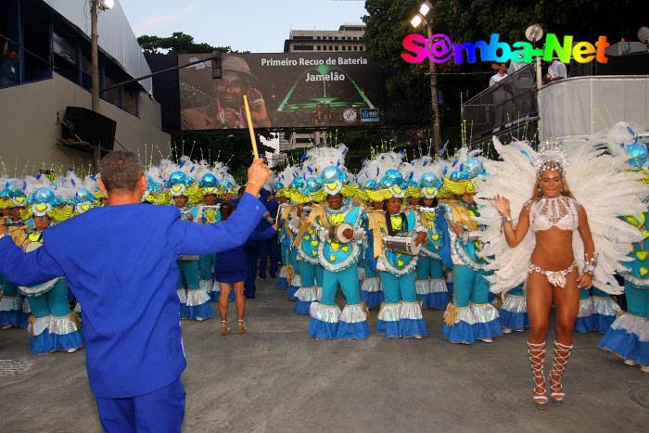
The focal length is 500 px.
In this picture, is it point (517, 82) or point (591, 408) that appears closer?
point (591, 408)

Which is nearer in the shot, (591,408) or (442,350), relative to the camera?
(591,408)

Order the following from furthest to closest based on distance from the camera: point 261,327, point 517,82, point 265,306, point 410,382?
point 517,82 > point 265,306 > point 261,327 > point 410,382

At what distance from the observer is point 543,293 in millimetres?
4188

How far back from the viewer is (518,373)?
502 centimetres

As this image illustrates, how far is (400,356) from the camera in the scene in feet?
18.6

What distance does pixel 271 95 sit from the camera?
23922 millimetres

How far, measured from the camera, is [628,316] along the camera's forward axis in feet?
16.9

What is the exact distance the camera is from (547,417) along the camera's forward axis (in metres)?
3.99

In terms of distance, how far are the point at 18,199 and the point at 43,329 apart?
2.64 meters

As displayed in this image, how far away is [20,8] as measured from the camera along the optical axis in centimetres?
1316

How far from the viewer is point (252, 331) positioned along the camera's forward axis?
7.02 metres

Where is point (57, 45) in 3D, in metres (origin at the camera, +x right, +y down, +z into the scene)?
(-8.14, -5.19, 15.18)

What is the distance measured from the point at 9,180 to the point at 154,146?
16.2 meters

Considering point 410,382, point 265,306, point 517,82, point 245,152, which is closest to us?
point 410,382

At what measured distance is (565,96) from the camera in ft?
35.7

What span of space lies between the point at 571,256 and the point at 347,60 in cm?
2207

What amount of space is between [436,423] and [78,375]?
3.83 meters

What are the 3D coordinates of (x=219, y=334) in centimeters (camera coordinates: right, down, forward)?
(-146, 164, 693)

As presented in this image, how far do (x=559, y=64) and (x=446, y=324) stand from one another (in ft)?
30.4

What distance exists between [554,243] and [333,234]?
2.69 m

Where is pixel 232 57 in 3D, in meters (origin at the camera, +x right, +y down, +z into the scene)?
(-4.41, -7.62, 23.81)

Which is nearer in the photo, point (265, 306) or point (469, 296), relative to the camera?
point (469, 296)
